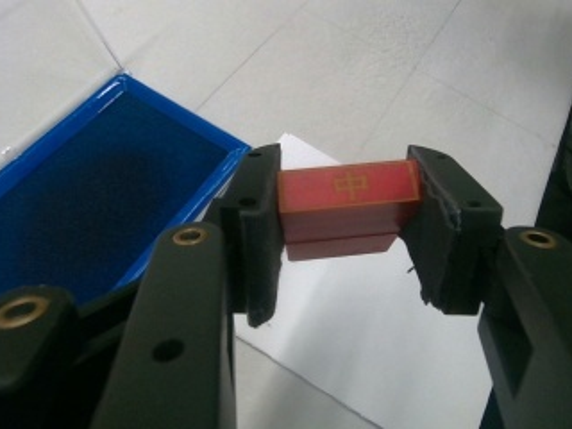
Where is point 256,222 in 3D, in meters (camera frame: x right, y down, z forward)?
(-0.006, 0.002, 0.079)

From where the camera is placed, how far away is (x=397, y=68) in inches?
10.13

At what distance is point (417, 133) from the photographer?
235mm

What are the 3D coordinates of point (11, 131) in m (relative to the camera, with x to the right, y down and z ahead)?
(-0.141, -0.043, 0.210)

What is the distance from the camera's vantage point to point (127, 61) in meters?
0.238

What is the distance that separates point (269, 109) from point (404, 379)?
0.162 metres

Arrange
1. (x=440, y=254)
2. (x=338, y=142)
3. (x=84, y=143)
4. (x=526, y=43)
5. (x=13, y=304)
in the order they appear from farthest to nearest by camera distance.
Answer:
(x=526, y=43) > (x=338, y=142) > (x=84, y=143) > (x=440, y=254) > (x=13, y=304)

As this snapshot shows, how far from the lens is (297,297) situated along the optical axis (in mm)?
183

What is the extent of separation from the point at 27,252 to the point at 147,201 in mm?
51

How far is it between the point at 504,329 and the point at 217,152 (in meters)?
0.156

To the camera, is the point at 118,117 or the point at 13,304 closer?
the point at 13,304

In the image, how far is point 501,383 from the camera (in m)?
0.070

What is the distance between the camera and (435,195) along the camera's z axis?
88mm

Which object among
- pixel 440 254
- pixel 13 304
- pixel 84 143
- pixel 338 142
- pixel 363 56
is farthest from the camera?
pixel 363 56

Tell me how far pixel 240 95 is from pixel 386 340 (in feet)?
0.523

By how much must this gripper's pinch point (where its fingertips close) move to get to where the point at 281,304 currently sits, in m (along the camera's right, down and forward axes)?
(-0.015, 0.046, 0.074)

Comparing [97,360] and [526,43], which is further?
[526,43]

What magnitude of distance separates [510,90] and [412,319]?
18.6 cm

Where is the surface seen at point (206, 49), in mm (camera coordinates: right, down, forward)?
(-50, -104, 248)

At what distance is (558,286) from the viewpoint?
60mm

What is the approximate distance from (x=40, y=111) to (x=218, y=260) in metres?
0.198

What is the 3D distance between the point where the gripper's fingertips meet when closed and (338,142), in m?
0.126

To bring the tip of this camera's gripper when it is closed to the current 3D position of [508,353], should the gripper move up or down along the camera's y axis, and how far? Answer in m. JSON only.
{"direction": "down", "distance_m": 0.031}

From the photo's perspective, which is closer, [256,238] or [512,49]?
[256,238]

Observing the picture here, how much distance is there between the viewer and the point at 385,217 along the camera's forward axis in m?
0.101

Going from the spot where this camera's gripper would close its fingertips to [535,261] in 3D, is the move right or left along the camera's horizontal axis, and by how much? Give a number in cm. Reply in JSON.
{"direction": "right", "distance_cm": 3.2}

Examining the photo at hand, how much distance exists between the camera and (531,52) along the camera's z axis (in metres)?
0.280
